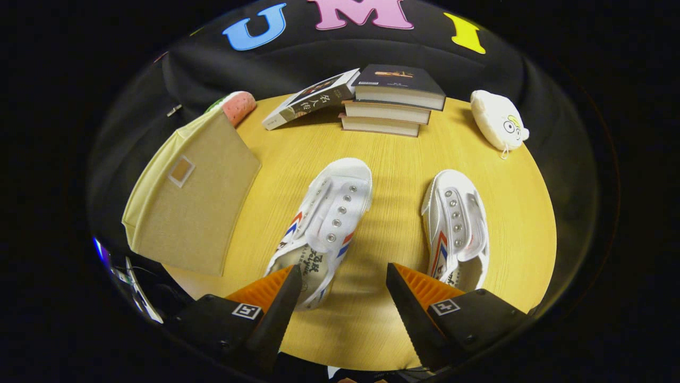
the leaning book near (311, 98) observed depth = 29.6 centimetres
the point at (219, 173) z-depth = 22.2 centimetres
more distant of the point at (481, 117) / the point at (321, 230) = the point at (481, 117)
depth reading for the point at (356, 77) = 28.5 centimetres
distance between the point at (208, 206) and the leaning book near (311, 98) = 29.7 centimetres
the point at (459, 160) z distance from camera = 27.2 centimetres
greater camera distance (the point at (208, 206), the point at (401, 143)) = the point at (401, 143)
